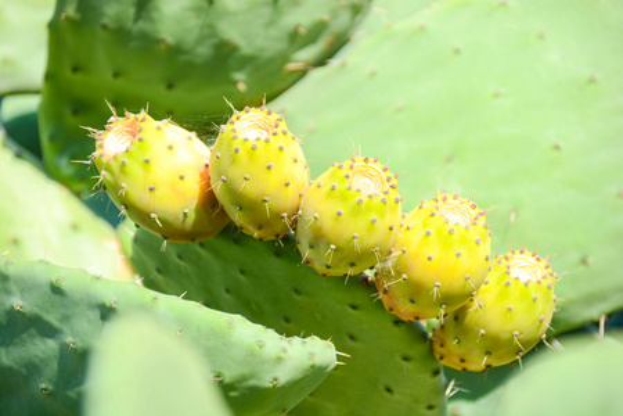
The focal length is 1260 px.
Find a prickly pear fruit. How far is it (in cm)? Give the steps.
Location: (158, 176)
Endpoints: (108, 121), (213, 235)
Span in pixels = sqrt((213 - 108)**2 + (235 - 121)**2) = 155 px
True span ~ 7.0 cm
Depth = focal length * true span / span in pixels = 1260 * 7.0 / 155 = 56.9 cm
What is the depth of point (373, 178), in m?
0.553
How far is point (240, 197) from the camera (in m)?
0.559
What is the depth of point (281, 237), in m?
0.593
